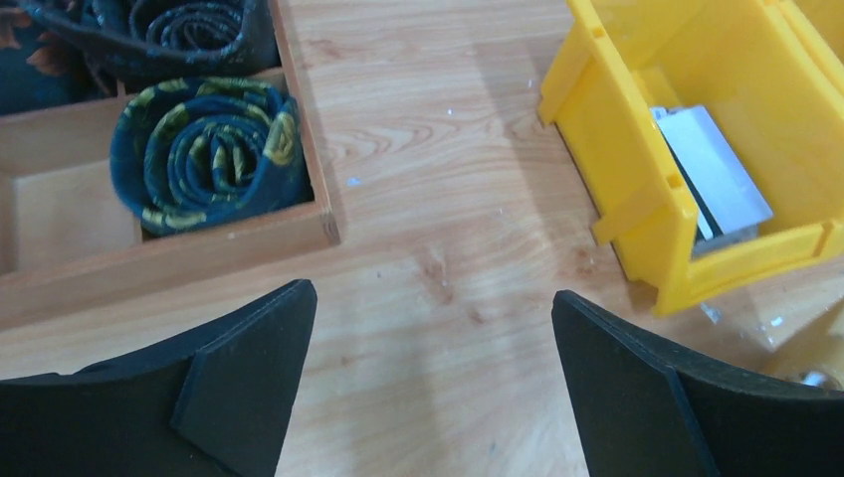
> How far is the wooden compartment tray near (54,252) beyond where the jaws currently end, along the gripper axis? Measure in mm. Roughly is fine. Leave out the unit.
59
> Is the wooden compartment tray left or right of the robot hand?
left
